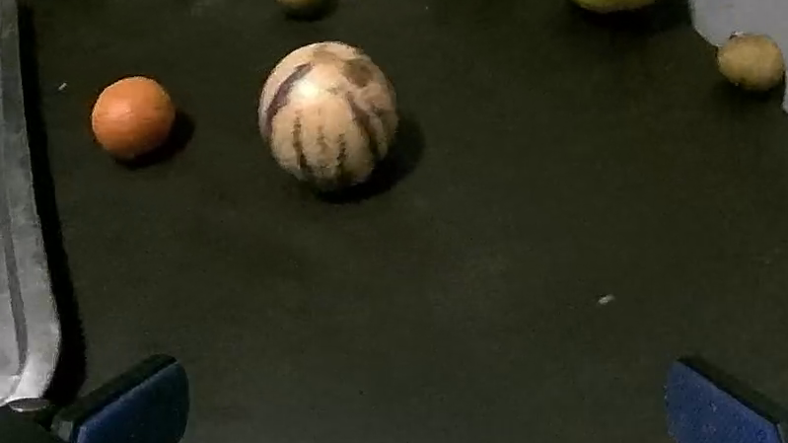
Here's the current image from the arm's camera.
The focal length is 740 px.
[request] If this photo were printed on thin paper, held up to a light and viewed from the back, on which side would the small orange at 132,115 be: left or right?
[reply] Right.
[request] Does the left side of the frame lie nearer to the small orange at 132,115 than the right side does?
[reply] Yes.
